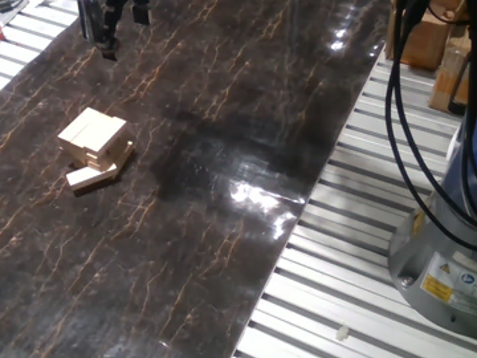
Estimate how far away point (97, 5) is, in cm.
72.6
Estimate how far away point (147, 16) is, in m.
0.849
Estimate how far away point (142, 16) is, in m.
0.853
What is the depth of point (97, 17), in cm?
73.4
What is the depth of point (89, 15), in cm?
73.7
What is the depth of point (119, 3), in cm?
76.0
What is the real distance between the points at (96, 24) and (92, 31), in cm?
2.2
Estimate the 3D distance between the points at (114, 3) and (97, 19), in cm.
3.8
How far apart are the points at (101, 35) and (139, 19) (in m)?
0.121
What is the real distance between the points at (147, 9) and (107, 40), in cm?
9.2
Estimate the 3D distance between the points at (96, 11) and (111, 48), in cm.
7.1
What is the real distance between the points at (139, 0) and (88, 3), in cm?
12.6
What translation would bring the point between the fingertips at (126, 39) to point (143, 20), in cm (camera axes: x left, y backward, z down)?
-2.1, -2.2, -3.1
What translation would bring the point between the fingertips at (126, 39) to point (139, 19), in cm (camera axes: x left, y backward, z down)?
-1.6, -2.3, -3.3
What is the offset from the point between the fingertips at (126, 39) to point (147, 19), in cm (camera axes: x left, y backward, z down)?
-2.8, -1.6, -3.1
